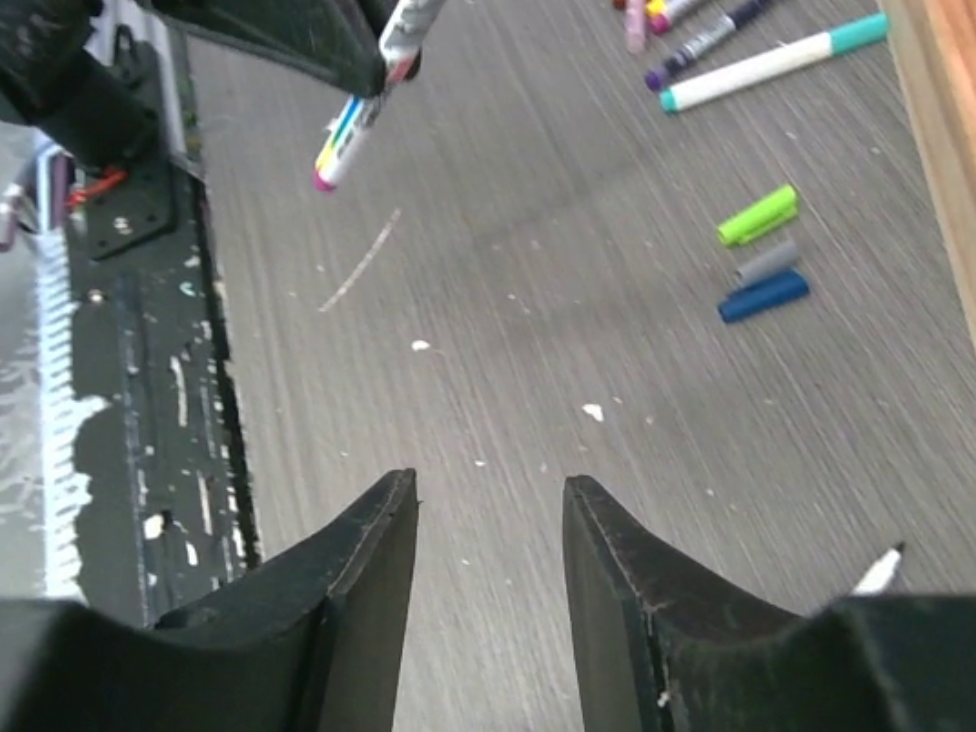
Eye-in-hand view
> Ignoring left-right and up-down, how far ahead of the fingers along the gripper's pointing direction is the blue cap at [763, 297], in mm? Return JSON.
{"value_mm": 176}
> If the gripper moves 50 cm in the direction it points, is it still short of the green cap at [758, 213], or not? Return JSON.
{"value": false}
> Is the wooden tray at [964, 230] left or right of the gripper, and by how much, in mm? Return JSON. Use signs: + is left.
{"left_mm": -207}
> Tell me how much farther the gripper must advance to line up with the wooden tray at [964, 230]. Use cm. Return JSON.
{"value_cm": 17.6}
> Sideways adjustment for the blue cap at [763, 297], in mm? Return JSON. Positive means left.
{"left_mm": -129}
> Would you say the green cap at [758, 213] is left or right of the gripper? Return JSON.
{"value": "right"}
